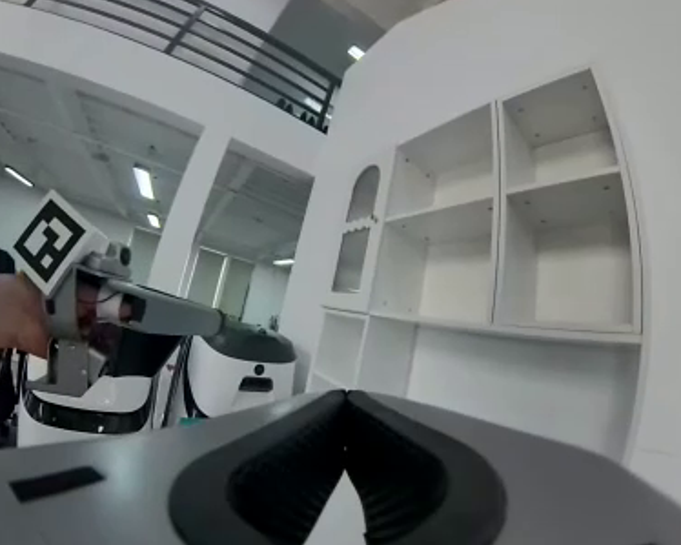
Operator: Let me know the depth of the spot at (355, 130).
a. 12.3ft
b. 6.2ft
Robot: b. 6.2ft
Operator: Let me know the depth of the spot at (248, 225).
a. 46.6ft
b. 8.6ft
c. 26.6ft
d. 15.2ft
Robot: d. 15.2ft
Operator: Let me know the depth of the spot at (201, 205).
a. 11.4ft
b. 5.9ft
Robot: b. 5.9ft
